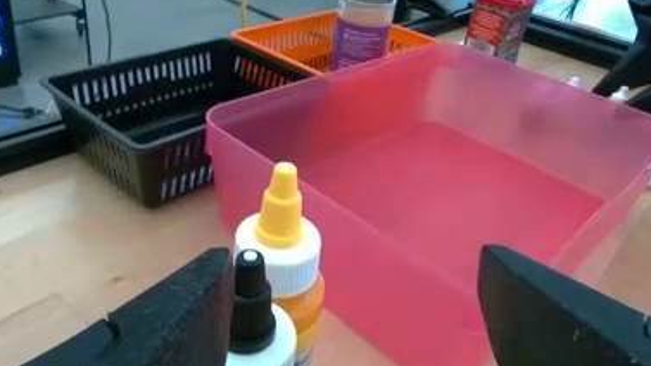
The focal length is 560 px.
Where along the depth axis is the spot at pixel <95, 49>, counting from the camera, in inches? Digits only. 100.3
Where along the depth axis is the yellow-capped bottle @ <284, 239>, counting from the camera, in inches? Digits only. 6.7
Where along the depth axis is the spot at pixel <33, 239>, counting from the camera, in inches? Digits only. 11.7
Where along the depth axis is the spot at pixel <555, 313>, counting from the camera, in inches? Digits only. 3.2
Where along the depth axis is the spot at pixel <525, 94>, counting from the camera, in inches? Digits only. 16.9
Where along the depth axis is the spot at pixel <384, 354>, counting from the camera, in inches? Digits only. 10.5
